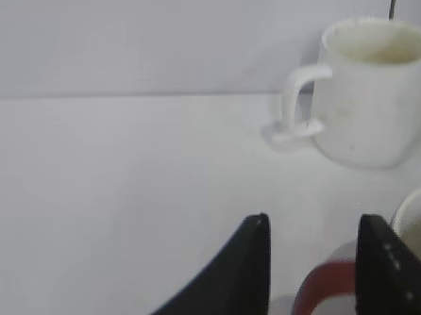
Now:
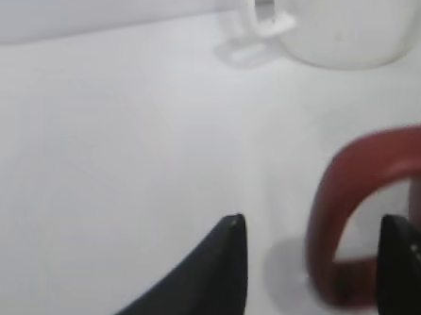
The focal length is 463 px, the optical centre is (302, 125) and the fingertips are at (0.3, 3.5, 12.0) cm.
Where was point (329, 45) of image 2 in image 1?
[345, 150]
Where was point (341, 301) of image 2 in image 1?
out of view
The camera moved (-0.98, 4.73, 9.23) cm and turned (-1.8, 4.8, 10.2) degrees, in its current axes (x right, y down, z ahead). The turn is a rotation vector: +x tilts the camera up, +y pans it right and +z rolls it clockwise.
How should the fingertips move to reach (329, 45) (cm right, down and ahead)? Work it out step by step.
In image 1: (345, 150)
Lens distortion: small
Corrected for the turn = (345, 150) rotated by (1.8, -4.8, -10.2) degrees = (309, 131)
Parallax in y = 131 - 45 = 86 px
Pixels from centre = 131 - 125 = 6 px
Depth = (focal length * move down - pixels from centre * move ahead) / parallax = (463 * 4.73 - 6 * 9.23) / 86 = (2189.99 - 55.38) / 86 = 2134.61 / 86 = 24.8 cm
Right of the camera = (x - centre x) * depth / focal length = (329 - 302) * 24.8 / 463 = 1.4 cm
Down from the camera = (y - centre y) * depth / focal length = (45 - 125) * 24.8 / 463 = -4.3 cm
From the fingertips = (right, down, depth) - fingertips = (1.4, -4.3, 24.8) - (0.3, 3.5, 12.0) = (1.1, -7.8, 12.8) cm
Between the fingers? no
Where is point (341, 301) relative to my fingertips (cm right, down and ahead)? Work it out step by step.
In image 1: out of view, so can't triangulate
Estimated depth ~ 13.1 cm
Right of the camera = (x - centre x) * depth / focal length = (341 - 302) * 13.1 / 463 = 1.1 cm
Down from the camera = (y - centre y) * depth / focal length = (301 - 125) * 13.1 / 463 = 5.0 cm
From the fingertips = (right, down, depth) - fingertips = (1.1, 5.0, 13.1) - (0.3, 3.5, 12.0) = (0.8, 1.5, 1.1) cm
Between the fingers? maybe
